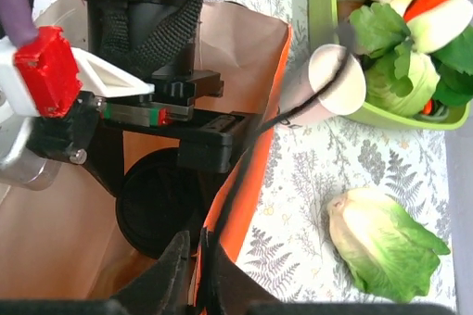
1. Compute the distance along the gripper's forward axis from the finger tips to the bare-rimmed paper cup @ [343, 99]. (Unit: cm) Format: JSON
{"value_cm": 28.4}
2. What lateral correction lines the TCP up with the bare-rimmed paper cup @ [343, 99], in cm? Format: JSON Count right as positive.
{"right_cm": 17.4}
